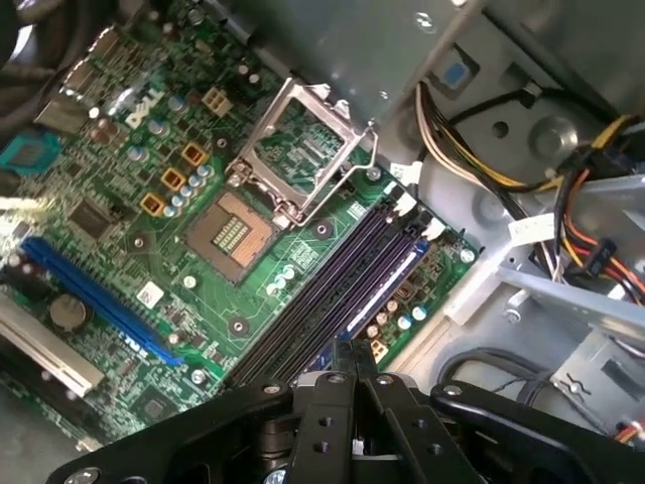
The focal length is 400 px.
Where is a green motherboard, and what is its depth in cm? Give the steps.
Location: (135, 202)
Edges: (10, 389), (277, 74)
Apparent size = √((277 - 10)² + (389 - 74)²) = 413 px
True size ≈ 24.3 cm
Depth = focal length · true size / apparent size = 400 · 24.3 / 413 = 23.5 cm
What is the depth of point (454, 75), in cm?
23.1
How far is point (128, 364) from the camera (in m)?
0.232
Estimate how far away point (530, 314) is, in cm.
24.6
